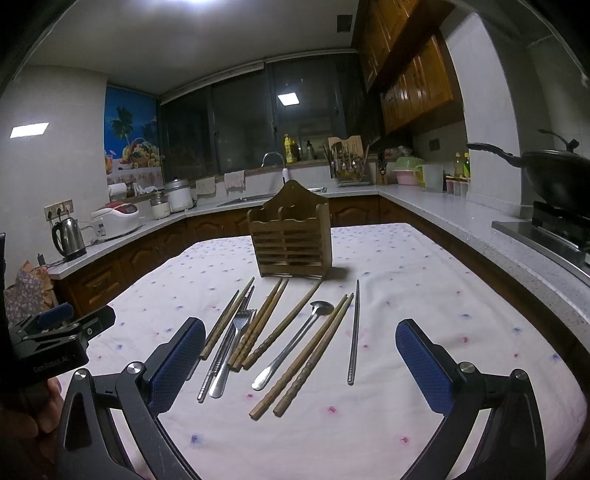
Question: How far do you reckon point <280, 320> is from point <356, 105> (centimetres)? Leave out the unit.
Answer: 215.7

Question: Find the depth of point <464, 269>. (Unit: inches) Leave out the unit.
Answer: 13.4

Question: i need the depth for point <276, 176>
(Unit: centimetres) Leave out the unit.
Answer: 190.8

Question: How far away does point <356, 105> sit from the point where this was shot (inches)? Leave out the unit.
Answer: 69.3

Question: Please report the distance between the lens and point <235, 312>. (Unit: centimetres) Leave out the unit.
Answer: 34.1

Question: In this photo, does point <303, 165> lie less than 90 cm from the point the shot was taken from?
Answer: No.

